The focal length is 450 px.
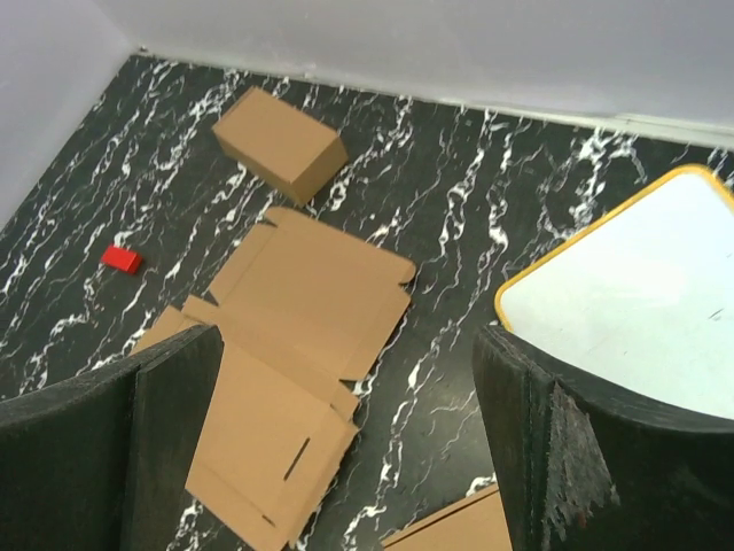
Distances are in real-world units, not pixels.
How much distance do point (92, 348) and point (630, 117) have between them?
75.7 centimetres

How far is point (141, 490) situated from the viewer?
9.4 centimetres

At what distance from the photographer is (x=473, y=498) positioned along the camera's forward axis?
1.310ft

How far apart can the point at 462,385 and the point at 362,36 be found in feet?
1.564

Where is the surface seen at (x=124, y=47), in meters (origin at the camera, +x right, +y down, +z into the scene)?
(-0.477, -0.454, 0.874)

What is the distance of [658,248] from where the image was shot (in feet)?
1.179

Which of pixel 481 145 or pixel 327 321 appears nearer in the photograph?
pixel 327 321

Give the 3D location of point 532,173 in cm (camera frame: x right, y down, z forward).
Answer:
(19.9, -12.8, 54.4)

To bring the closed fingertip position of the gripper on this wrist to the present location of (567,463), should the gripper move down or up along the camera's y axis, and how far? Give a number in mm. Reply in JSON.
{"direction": "down", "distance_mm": 17}

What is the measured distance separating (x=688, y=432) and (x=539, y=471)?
4.7 centimetres

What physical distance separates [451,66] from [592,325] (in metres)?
0.391

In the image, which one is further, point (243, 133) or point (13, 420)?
point (243, 133)

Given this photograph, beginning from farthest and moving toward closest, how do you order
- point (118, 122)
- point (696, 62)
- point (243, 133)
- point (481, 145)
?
point (118, 122)
point (243, 133)
point (481, 145)
point (696, 62)

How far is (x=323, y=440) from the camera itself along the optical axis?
19.06 inches

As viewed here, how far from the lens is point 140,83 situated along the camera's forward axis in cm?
82.4

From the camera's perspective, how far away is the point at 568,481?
8.2 cm

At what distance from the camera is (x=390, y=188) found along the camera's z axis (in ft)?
1.934

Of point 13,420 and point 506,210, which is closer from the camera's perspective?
point 13,420

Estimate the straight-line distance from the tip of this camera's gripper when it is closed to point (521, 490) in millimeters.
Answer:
71

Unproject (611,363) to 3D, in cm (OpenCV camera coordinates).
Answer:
(20.6, 7.0, 37.8)

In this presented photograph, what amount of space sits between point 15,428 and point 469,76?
2.087 feet

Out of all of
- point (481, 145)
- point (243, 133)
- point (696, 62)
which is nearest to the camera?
point (696, 62)

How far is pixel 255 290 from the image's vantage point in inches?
22.87

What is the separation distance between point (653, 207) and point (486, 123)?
0.920 feet

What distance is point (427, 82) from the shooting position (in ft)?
2.075

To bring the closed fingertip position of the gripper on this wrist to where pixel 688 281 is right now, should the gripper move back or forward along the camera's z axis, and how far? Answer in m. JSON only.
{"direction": "forward", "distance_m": 0.193}

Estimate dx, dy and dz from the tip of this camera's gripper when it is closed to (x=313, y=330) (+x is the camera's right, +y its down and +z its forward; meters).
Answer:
(-0.057, 0.043, 0.389)
